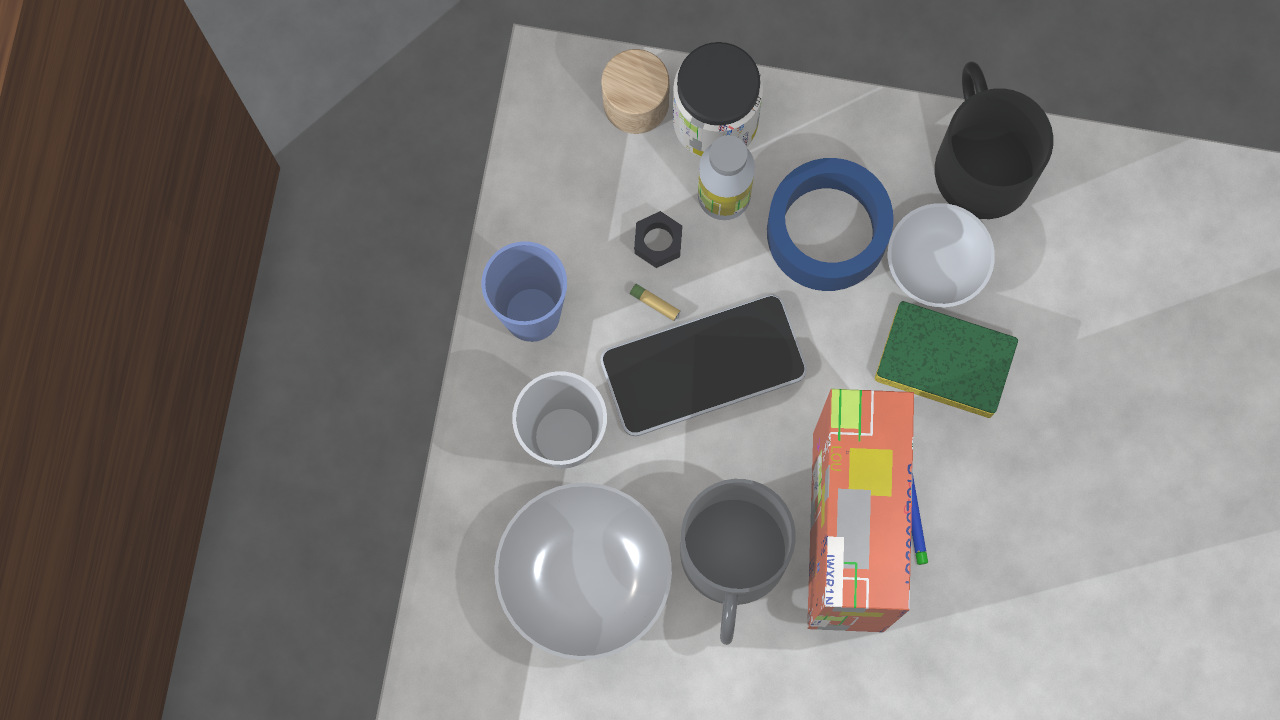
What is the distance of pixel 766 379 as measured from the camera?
192.5cm

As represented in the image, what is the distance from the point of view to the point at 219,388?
2556 mm

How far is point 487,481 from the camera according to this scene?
6.293ft

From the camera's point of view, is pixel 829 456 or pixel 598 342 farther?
pixel 598 342

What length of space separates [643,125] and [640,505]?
323 mm

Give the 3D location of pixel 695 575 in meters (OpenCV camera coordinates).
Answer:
(0.043, 0.168, 1.813)

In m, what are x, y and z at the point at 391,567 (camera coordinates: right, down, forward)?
(-0.275, 0.230, 2.583)

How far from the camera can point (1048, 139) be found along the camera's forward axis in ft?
6.172

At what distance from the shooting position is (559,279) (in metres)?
1.863

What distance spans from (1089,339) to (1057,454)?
10.1 cm

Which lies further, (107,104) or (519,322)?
(107,104)

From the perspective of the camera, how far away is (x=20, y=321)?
1.813 m

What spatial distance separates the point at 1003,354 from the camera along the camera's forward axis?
1.906 m

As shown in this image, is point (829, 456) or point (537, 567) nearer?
point (829, 456)

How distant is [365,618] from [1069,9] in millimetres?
1067

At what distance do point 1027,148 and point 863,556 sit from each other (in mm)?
446

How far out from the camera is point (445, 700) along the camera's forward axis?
188.4cm

